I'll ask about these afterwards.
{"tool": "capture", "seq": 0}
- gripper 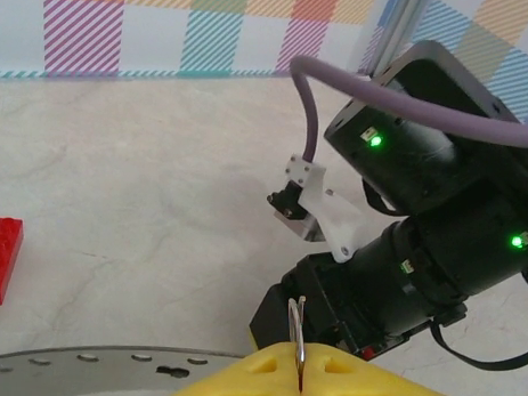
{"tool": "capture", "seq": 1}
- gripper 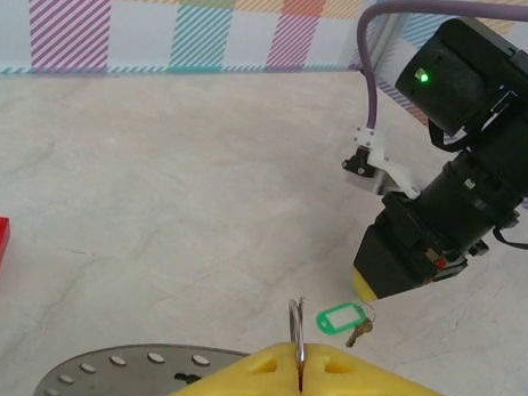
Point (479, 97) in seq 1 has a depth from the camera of 27.7 centimeters.
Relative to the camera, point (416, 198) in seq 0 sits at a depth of 21.0 centimeters.
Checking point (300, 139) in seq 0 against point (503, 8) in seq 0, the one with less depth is point (300, 139) in seq 0.
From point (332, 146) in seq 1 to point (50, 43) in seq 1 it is 36.4 centimeters.
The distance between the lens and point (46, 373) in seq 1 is 28.5 centimeters.
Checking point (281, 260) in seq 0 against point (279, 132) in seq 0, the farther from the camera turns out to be point (279, 132) in seq 0.
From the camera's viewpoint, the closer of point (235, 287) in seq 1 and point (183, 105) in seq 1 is point (235, 287) in seq 1.
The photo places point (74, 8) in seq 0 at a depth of 52.3 centimeters.
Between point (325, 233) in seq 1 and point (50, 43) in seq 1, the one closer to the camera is point (325, 233) in seq 1.
